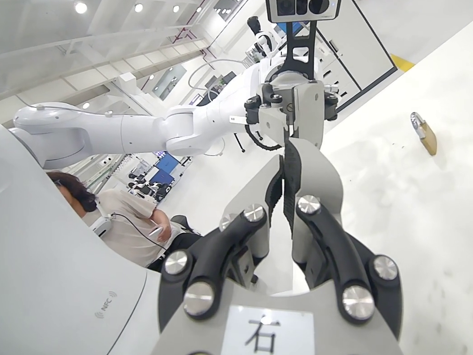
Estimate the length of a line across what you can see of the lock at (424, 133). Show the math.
True size: about 6.4 cm
Opposite edges: (411, 113), (436, 151)
Apparent size = sqrt((436 - 411)^2 + (151 - 113)^2) = 45 px
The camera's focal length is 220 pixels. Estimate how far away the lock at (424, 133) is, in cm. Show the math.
Depth = focal length * true size / apparent size = 220 * 6.4 / 45 = 31.3 cm
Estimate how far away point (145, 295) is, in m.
0.349
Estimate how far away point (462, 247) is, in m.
0.201
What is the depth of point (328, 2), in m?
0.178
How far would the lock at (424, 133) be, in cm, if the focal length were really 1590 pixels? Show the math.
Depth = focal length * true size / apparent size = 1590 * 6.4 / 45 = 226.1 cm
